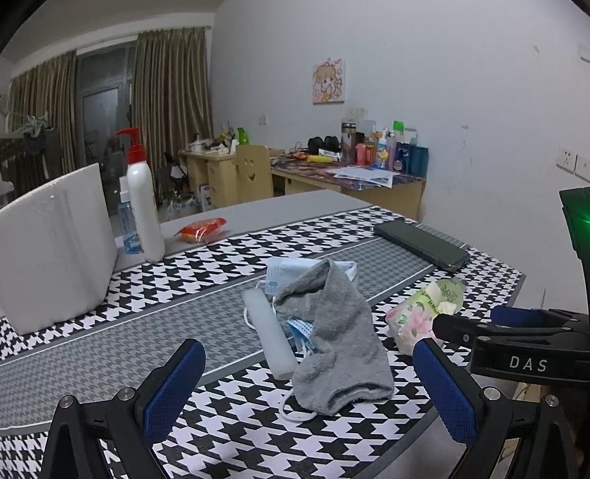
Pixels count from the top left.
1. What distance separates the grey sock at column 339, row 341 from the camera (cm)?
around 18.6 cm
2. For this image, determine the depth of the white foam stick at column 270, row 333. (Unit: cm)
around 20.0 cm
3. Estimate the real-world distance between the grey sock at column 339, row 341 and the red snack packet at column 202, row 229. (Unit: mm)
around 286 mm
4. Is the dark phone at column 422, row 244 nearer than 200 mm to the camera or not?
nope
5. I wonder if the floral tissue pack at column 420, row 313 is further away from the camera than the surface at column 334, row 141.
nope
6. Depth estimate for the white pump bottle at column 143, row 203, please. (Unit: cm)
around 29.5 cm
